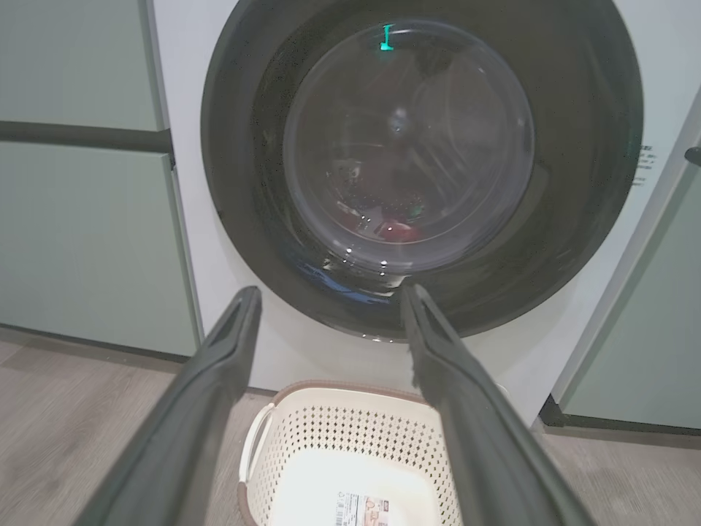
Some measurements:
What's the depth of the red clothes seen at (396,232) in this frame (cm)? Answer in a sentence.
The depth is 50.2 centimetres.
Which one is more distant from the lens: the door seen at (591,146) or the basket seen at (344,432)? Answer in a sentence.
The basket is further away.
How far back from the lens is the point at (461,454) (cm)? Tell me briefly.
Roughly 6.7 centimetres.
